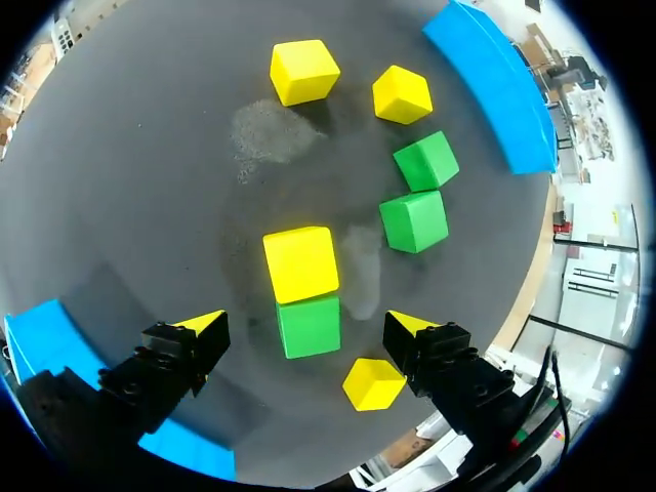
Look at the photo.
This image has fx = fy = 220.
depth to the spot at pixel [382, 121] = 12.8 centimetres
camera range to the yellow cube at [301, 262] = 9.2 centimetres
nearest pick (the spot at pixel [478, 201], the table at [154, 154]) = the table at [154, 154]
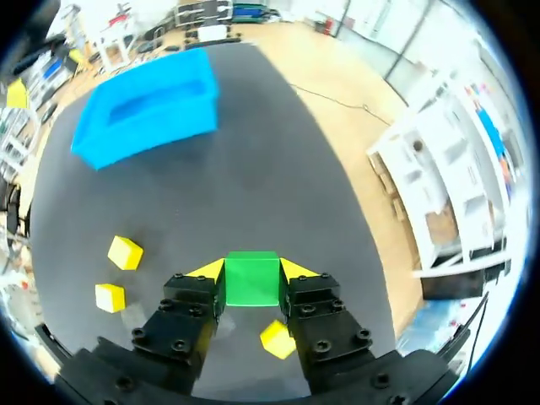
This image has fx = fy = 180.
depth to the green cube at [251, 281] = 10.6 centimetres
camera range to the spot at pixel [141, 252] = 17.7 centimetres
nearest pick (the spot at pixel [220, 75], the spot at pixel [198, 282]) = the spot at pixel [198, 282]
